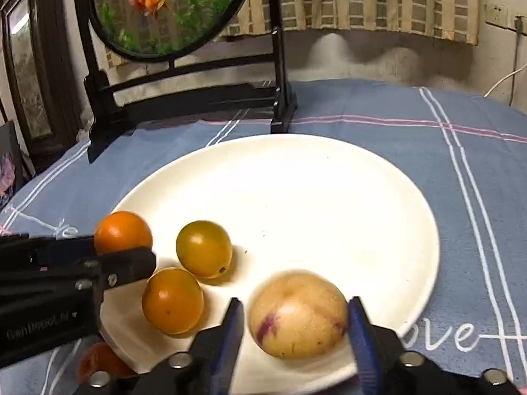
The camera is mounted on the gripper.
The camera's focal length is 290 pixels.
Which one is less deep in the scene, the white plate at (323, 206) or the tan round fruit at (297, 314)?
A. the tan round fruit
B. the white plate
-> A
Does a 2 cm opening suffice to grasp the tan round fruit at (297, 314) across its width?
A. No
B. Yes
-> A
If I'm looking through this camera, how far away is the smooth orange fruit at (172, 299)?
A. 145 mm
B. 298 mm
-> A
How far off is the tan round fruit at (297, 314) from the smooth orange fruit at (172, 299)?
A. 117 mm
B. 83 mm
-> B
